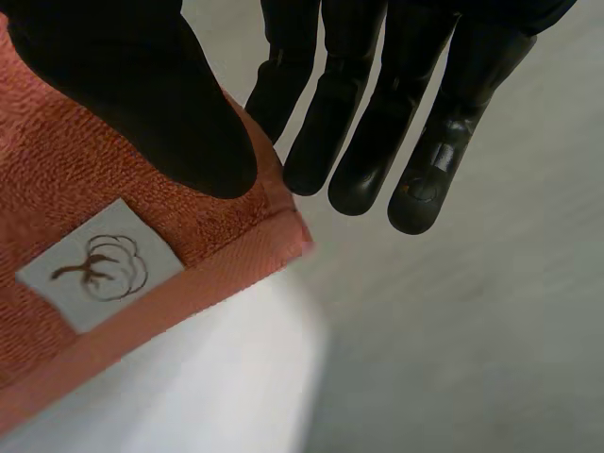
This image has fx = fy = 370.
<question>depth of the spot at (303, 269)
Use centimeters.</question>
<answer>Its depth is about 53.0 centimeters.</answer>
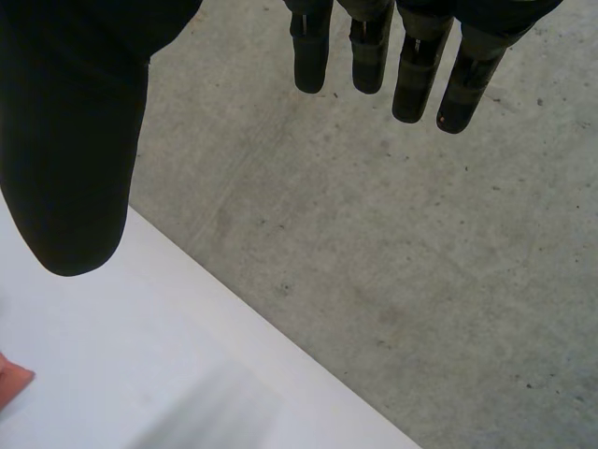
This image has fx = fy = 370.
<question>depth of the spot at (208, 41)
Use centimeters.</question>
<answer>Its depth is about 73.2 centimeters.</answer>
